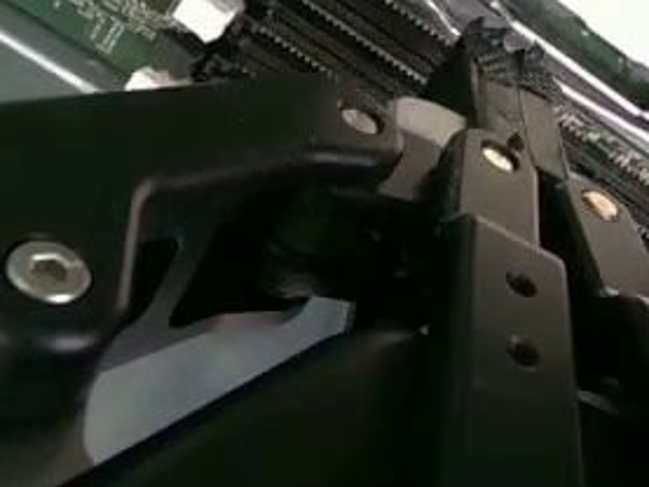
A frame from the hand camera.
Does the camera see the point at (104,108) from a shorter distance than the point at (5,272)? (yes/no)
no
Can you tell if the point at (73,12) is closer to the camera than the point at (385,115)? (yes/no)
no
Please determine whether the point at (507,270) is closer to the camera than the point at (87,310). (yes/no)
no
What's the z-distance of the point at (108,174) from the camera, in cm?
9
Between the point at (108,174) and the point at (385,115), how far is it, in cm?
4
